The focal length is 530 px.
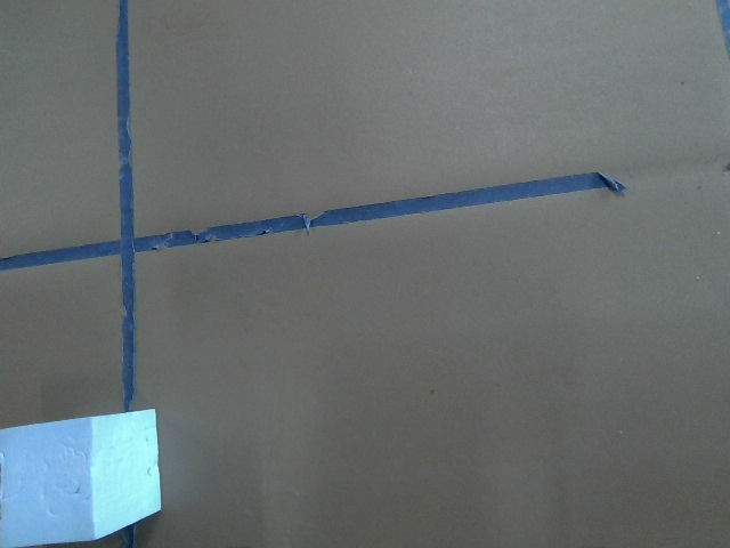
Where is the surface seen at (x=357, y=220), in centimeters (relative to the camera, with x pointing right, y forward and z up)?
(-0.6, 33.3, 3.2)

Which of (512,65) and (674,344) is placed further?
(512,65)

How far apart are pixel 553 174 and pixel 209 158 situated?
223mm

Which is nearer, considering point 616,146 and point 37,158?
point 616,146

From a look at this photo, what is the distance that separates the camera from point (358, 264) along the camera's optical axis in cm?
32.9

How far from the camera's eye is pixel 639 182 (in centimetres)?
30.8

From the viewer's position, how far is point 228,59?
367 mm

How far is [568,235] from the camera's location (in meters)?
0.310

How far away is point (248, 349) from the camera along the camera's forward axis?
33.3 centimetres

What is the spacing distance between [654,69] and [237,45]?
270mm

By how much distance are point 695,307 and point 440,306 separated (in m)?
0.140

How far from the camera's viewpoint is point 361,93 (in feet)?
1.136

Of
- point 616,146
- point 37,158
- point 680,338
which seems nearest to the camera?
point 680,338

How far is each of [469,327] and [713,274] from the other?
138 mm

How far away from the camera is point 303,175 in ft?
1.128

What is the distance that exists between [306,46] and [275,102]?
0.144ft

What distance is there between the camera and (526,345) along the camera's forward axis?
0.305m

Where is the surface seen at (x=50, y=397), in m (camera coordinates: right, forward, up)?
(-0.210, 0.350, -0.084)

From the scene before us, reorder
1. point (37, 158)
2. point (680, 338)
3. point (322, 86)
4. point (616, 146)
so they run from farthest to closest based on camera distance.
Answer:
point (37, 158), point (322, 86), point (616, 146), point (680, 338)

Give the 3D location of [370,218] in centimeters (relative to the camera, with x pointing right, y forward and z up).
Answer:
(0.2, 33.2, 3.4)

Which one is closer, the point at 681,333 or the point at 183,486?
the point at 681,333

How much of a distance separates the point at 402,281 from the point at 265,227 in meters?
0.096

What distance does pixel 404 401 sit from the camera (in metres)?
0.312
